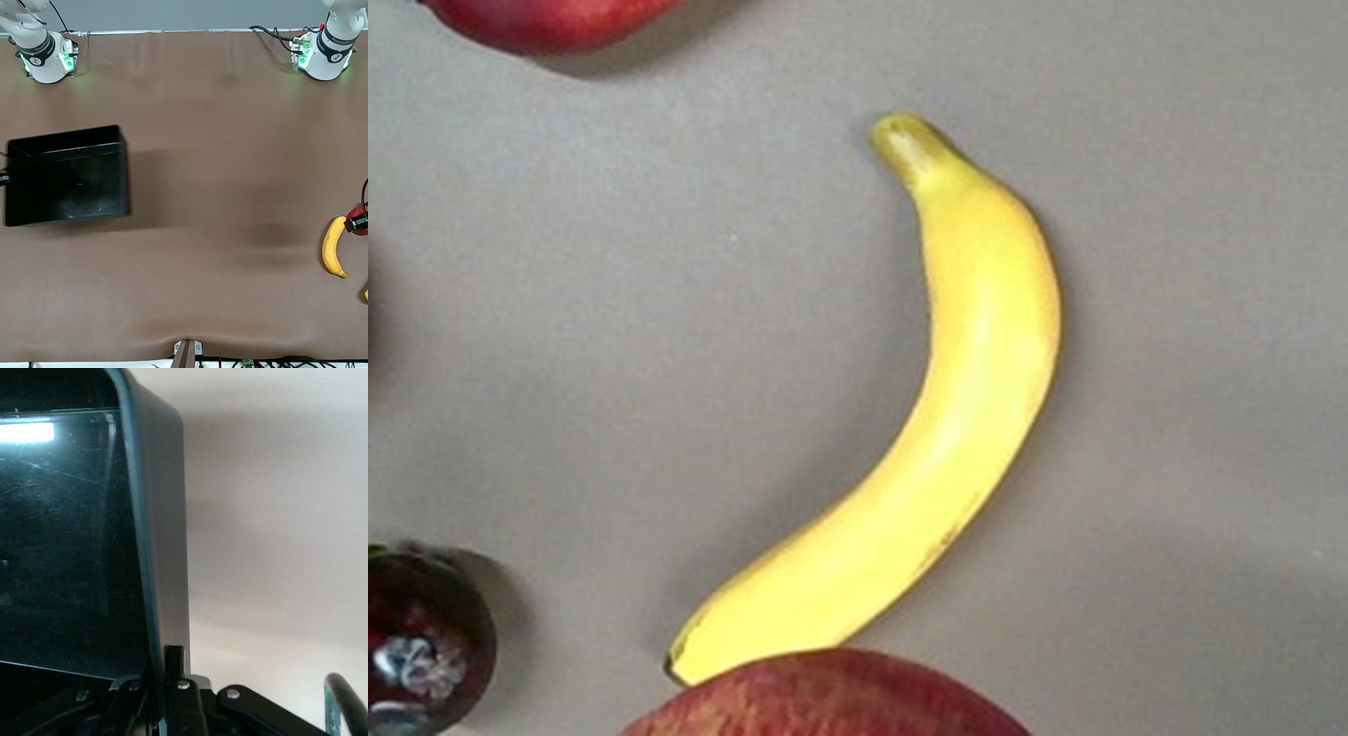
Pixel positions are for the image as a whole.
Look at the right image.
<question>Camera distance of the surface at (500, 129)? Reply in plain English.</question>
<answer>Maybe 40.2cm.</answer>
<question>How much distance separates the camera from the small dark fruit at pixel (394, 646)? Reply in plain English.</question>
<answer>It's 37.0cm away.</answer>
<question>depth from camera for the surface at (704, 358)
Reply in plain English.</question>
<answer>I'd say 40.0cm.</answer>
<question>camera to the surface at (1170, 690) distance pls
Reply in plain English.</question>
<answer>I'd estimate 38.7cm.</answer>
